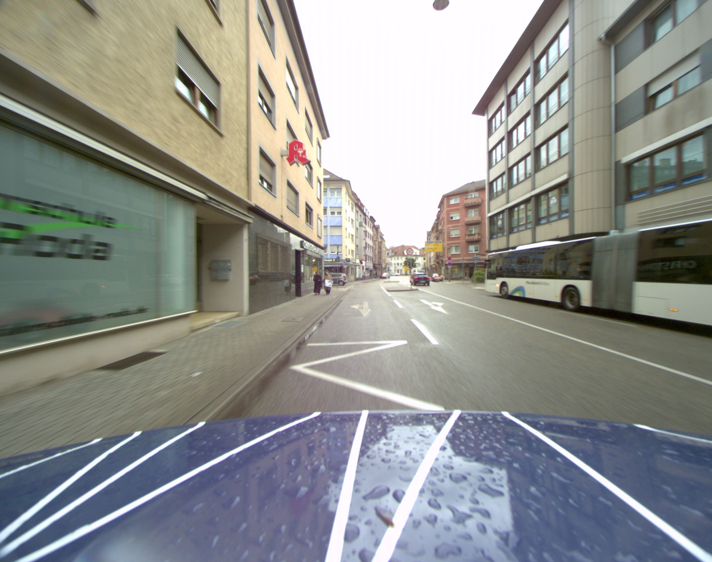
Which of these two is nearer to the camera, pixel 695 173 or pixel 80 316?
pixel 80 316

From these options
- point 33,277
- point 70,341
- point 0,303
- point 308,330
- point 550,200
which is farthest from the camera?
point 550,200

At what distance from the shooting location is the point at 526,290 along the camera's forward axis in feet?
42.9

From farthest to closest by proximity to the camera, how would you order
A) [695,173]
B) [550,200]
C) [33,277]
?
[550,200] → [695,173] → [33,277]

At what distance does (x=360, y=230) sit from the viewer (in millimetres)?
54565

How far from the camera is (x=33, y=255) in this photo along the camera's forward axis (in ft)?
11.6

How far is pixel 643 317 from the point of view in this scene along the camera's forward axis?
739 centimetres

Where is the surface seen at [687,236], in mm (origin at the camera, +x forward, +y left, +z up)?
(6393, -8181, 1106)

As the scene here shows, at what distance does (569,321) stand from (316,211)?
1763 cm

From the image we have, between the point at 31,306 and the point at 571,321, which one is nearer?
the point at 31,306

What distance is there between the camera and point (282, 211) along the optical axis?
12940 millimetres

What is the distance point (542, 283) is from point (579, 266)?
1.82 metres

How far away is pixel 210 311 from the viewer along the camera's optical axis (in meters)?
9.17

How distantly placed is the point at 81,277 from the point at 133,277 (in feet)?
2.56

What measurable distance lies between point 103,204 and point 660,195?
1871 cm

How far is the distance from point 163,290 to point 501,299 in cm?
1588

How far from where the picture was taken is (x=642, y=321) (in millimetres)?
8696

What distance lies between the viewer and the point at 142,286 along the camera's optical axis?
203 inches

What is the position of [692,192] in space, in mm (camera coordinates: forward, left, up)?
(10193, -13278, 3508)

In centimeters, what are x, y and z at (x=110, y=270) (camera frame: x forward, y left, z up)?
(466, 406, 17)

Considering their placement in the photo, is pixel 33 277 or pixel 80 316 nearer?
pixel 33 277

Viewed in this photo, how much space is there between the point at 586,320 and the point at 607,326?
1070 mm

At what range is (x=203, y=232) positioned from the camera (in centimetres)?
908
